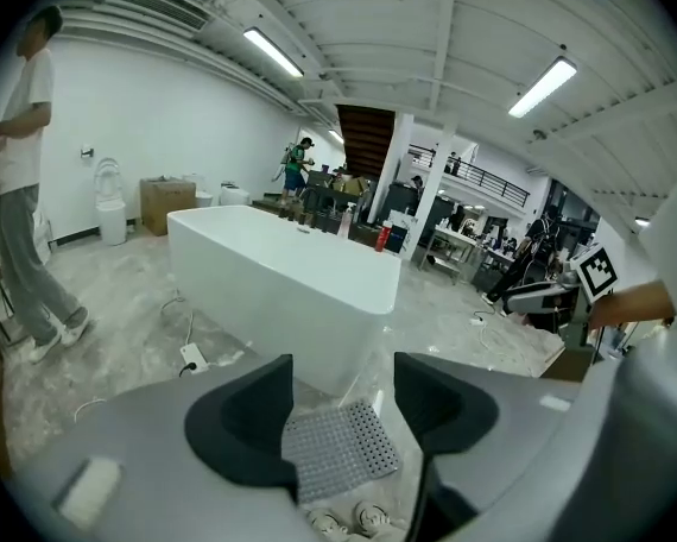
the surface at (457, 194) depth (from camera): 294 in.
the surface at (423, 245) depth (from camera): 129 in.
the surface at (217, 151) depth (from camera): 104 in.
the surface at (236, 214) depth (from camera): 49 in.
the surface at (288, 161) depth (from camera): 136 in.
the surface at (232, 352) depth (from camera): 35 in.
